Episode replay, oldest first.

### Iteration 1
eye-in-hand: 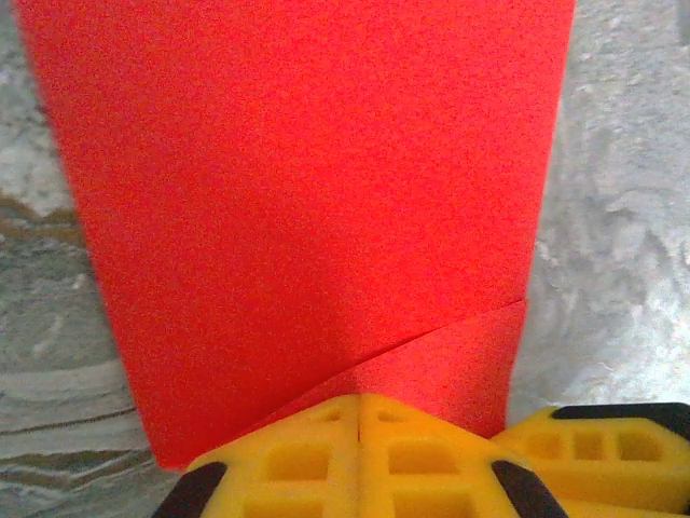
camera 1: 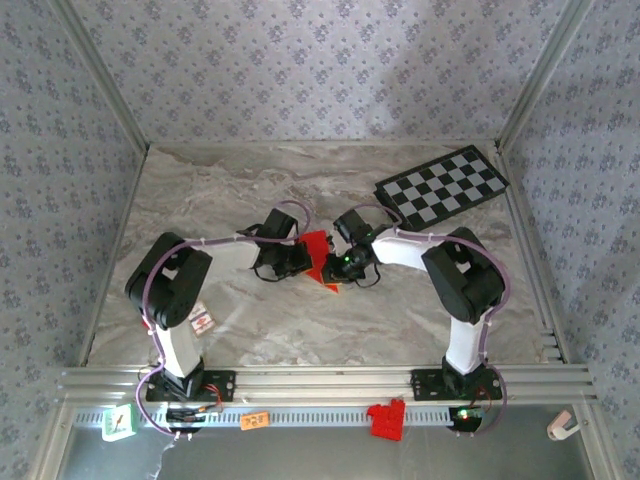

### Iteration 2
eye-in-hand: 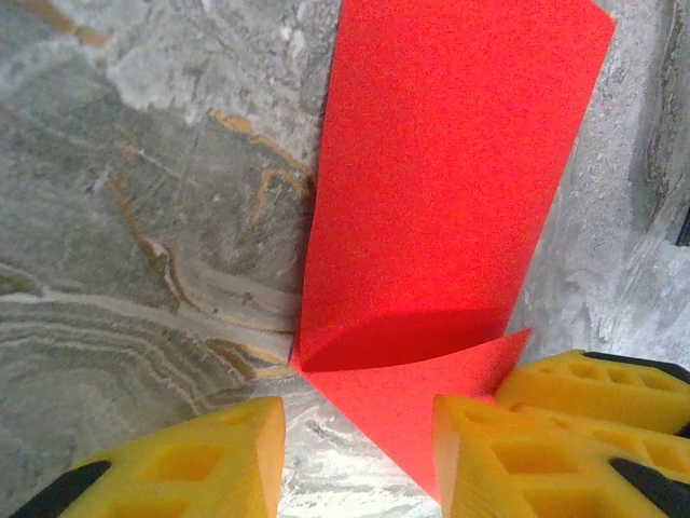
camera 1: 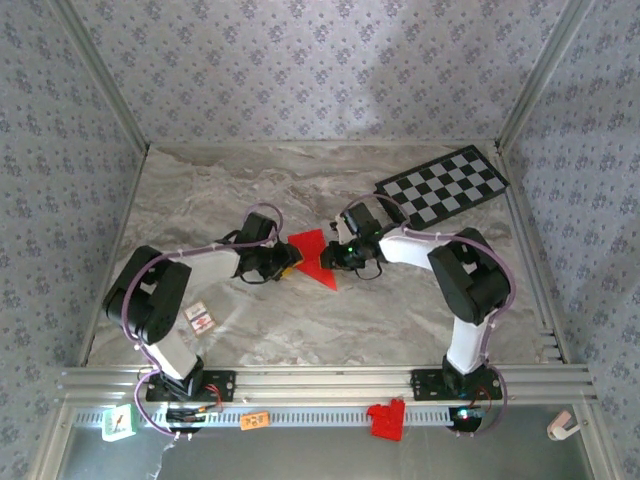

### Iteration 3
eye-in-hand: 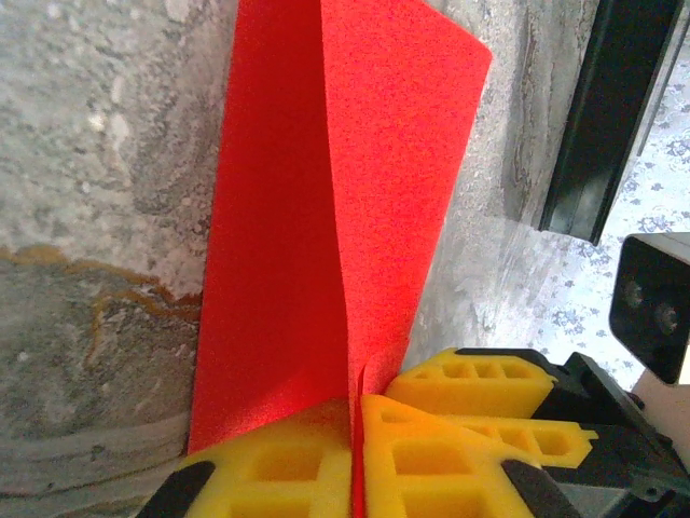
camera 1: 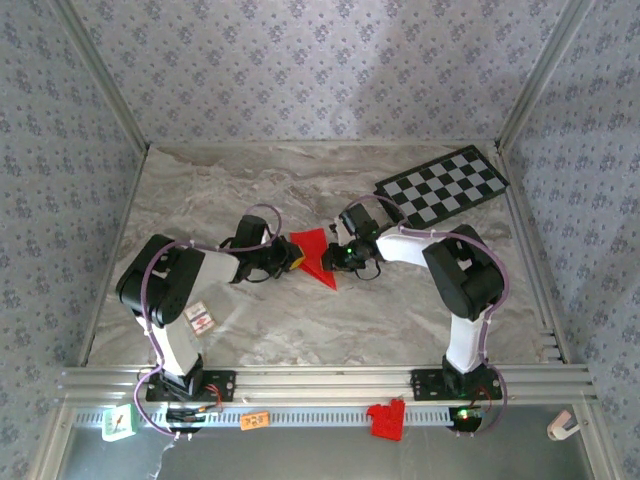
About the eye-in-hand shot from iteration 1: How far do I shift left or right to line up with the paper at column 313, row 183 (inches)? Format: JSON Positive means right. {"right_in": -0.3}
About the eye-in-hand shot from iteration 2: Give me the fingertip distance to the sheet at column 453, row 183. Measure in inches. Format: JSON {"estimate_in": 2.5}
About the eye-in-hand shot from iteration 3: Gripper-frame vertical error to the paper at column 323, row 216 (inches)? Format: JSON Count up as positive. {"up_in": 1.8}
